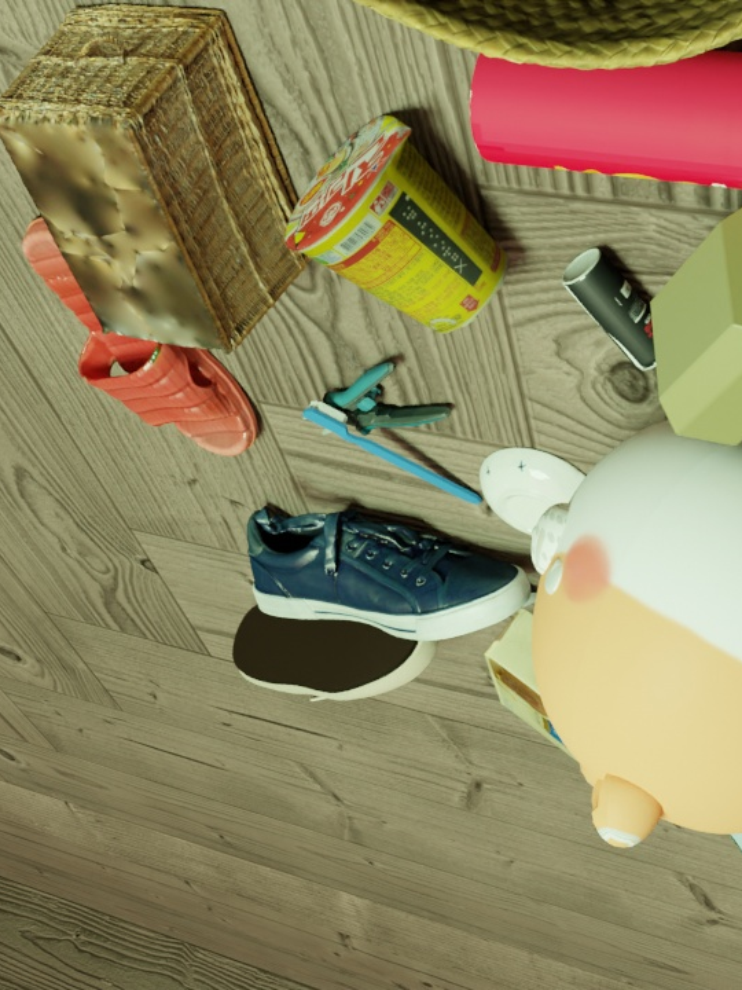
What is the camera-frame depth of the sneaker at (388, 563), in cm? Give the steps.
Opposite edges: (247, 545), (529, 594)
Physical span across the view ≈ 25.1 cm
Span in pixels = √((529 - 247)² + (594 - 545)²) = 286 px
Focal length ≈ 1260 px
Distance = focal length · physical span / span in pixels = 1260 · 25.1 / 286 = 110.6 cm
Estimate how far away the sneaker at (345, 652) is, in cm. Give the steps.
Opposite edges: (233, 640), (423, 671)
Physical span across the view ≈ 19.3 cm
Span in pixels = √((423 - 233)² + (671 - 640)²) = 193 px
Distance = focal length · physical span / span in pixels = 1260 · 19.3 / 193 = 126.0 cm
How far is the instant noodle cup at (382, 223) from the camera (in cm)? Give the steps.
Opposite edges: (319, 169), (499, 284)
Physical span across the view ≈ 13.2 cm
Span in pixels = √((499 - 319)² + (284 - 169)²) = 214 px
Distance = focal length · physical span / span in pixels = 1260 · 13.2 / 214 = 77.7 cm
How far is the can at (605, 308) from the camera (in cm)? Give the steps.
Opposite edges: (567, 265), (655, 364)
Physical span across the view ≈ 8.4 cm
Span in pixels = √((655 - 567)² + (364 - 265)²) = 132 px
Distance = focal length · physical span / span in pixels = 1260 · 8.4 / 132 = 80.2 cm
